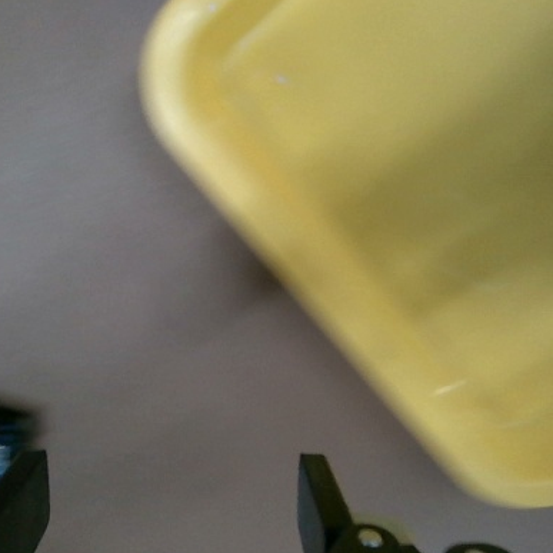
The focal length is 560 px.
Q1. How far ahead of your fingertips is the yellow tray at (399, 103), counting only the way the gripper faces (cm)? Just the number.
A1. 6.8

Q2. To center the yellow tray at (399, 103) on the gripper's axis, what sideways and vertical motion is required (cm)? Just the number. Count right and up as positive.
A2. 8.5, 12.0

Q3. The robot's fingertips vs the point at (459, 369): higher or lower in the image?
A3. lower

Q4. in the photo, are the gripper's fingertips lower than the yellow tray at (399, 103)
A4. yes

